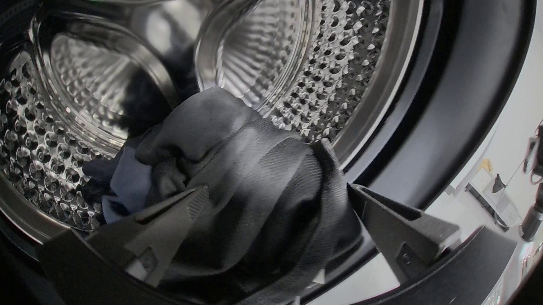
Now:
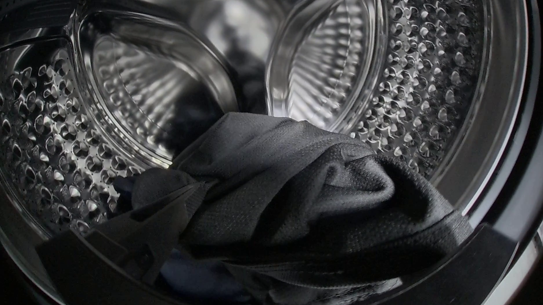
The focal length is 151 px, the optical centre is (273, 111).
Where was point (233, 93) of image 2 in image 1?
[168, 77]
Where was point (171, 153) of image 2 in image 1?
[125, 133]
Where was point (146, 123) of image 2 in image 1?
[101, 109]
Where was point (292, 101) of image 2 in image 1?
[220, 81]
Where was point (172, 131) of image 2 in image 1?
[123, 113]
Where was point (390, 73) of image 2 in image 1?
[312, 57]
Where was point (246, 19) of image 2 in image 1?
[177, 16]
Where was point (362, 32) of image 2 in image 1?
[291, 19]
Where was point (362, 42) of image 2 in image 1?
[290, 28]
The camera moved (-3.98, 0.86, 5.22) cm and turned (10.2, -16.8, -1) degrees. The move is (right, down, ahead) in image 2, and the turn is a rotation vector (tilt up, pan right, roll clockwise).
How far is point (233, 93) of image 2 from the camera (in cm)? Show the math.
Same point in image 1: (168, 77)
Lens distortion: too large to triangulate
Depth ~ 17.9 cm
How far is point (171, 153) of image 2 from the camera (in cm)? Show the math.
Same point in image 1: (125, 133)
Lens distortion: too large to triangulate
Depth ~ 22.3 cm
